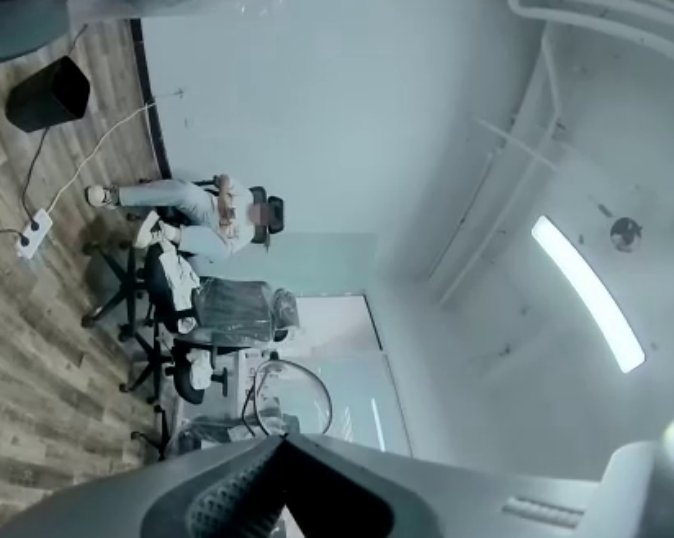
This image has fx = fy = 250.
closer to camera: the surface at (x=380, y=213) or the surface at (x=282, y=108)? Use a full sentence.

Looking at the surface at (x=380, y=213) and the surface at (x=282, y=108), what sits nearer the lens is the surface at (x=282, y=108).

Which one is less deep in the scene, the surface at (x=156, y=203) or the surface at (x=167, y=358)? Use a full sentence.

Between the surface at (x=156, y=203) and the surface at (x=167, y=358), the lens is nearest to the surface at (x=156, y=203).

How far back from the lens is the surface at (x=344, y=403)? Tell me briefly.

The camera depth at the surface at (x=344, y=403) is 7.6 ft.

depth of the surface at (x=292, y=350)
Use a full sentence.

The surface at (x=292, y=350) lies at roughly 8.7 ft from the camera.

If I'm looking through this camera, how far away is the surface at (x=64, y=386)? Use a full sentence.

The camera is separated from the surface at (x=64, y=386) by 2.0 ft.

